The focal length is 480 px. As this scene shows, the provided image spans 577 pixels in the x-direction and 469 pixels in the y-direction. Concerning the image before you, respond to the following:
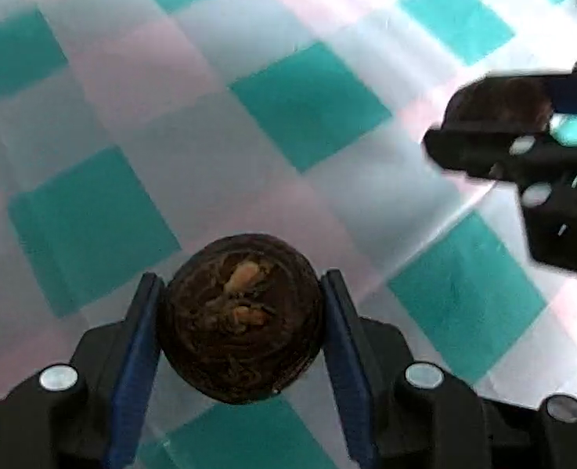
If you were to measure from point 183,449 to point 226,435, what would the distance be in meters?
0.015

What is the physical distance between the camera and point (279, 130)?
19.4cm

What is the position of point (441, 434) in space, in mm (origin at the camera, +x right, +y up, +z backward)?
(24, -31, -68)

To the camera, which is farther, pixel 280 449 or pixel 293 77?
pixel 293 77

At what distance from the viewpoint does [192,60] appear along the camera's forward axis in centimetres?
20.1

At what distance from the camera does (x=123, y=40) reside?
7.95 inches

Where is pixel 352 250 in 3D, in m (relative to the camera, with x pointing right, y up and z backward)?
(0.024, -0.006, -0.180)

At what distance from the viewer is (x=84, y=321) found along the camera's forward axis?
0.158 m

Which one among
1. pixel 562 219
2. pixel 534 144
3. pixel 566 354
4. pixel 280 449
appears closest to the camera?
pixel 562 219

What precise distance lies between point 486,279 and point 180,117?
142mm

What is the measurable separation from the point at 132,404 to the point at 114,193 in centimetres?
11.2

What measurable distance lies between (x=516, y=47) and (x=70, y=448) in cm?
26.9

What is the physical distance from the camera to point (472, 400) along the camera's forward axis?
0.075m

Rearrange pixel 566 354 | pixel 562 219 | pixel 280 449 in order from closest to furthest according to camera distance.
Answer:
pixel 562 219 → pixel 280 449 → pixel 566 354

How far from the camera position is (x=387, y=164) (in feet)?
0.638

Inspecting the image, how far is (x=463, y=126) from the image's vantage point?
15.4 centimetres

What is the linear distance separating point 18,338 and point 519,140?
0.181 meters

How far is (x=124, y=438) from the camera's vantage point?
2.92 inches

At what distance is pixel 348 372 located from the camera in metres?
0.089

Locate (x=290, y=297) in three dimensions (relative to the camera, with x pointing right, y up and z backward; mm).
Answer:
(0, -14, -106)

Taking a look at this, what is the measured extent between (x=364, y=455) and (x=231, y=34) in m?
0.191

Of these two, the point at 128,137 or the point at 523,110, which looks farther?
the point at 128,137
